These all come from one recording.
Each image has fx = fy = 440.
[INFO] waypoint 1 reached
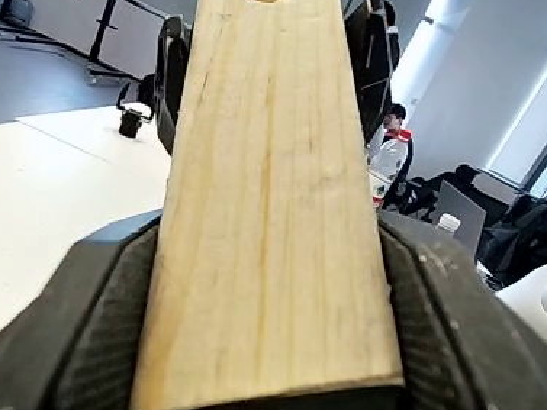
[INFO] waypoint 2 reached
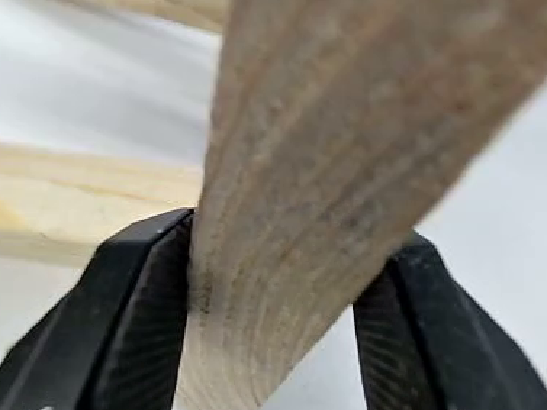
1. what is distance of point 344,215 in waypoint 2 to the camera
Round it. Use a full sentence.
From where the picture was taken, point 344,215 in waypoint 2 is about 6 centimeters away.
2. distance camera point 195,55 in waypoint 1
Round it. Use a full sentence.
Looking through the camera, point 195,55 in waypoint 1 is about 11 centimeters away.
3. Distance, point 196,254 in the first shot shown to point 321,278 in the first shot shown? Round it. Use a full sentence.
Between point 196,254 in the first shot shown and point 321,278 in the first shot shown, the distance is 2 centimeters.
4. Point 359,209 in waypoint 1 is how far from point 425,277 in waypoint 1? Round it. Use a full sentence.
The actual distance between point 425,277 in waypoint 1 and point 359,209 in waypoint 1 is close to 2 centimeters.
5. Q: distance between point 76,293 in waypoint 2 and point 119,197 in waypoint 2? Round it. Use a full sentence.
A string stretched from point 76,293 in waypoint 2 to point 119,197 in waypoint 2 would measure 9 centimeters.
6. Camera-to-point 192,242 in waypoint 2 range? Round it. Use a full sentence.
Along the camera's viewing axis, point 192,242 in waypoint 2 is 8 centimeters out.
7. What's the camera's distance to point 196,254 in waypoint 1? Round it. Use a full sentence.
The camera depth at point 196,254 in waypoint 1 is 8 centimeters.
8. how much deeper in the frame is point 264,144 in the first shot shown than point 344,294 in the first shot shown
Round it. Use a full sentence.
From the camera, point 264,144 in the first shot shown is more distant than point 344,294 in the first shot shown by 2 centimeters.
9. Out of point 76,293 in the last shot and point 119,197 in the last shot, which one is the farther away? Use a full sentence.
Of point 76,293 in the last shot and point 119,197 in the last shot, the one sitting further away is point 119,197 in the last shot.
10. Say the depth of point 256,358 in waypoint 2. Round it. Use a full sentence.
The distance between the lens and point 256,358 in waypoint 2 is 9 centimeters.
